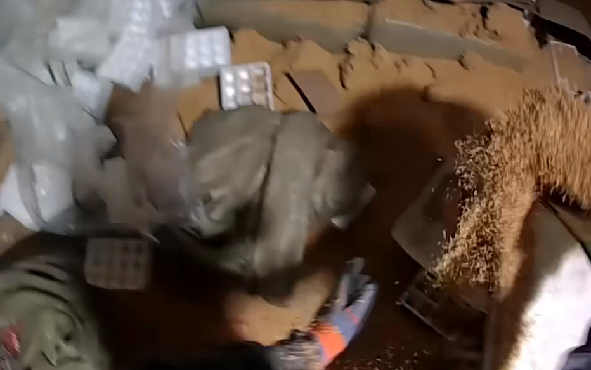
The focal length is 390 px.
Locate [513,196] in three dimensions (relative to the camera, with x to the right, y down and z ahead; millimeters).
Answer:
(363, 23, 568)

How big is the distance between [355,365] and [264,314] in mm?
533

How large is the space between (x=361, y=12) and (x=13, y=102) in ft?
4.44

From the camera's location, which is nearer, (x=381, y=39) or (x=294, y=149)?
(x=294, y=149)

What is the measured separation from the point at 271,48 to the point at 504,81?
0.97 metres

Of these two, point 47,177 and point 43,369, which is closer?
point 43,369

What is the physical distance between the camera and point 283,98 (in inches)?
54.63

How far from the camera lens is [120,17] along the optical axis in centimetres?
147.9

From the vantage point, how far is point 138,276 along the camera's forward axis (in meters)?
1.26

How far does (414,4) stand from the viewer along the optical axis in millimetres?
1319

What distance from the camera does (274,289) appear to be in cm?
118.7

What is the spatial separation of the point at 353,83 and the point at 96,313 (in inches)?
47.12

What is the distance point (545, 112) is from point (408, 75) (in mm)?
954

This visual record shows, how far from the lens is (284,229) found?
44.92 inches

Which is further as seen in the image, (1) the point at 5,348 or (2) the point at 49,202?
(2) the point at 49,202

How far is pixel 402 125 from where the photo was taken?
1537mm

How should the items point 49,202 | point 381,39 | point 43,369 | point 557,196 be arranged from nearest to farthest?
point 557,196, point 43,369, point 49,202, point 381,39

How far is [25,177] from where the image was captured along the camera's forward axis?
3.949ft

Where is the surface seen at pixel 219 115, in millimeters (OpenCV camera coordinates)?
(-247, -227, 1247)

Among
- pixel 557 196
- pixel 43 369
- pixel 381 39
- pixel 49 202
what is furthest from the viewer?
pixel 381 39

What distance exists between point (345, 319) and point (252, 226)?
74.3cm

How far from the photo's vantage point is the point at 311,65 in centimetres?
144.1

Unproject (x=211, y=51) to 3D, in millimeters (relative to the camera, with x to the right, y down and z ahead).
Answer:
(-324, -531, 1456)
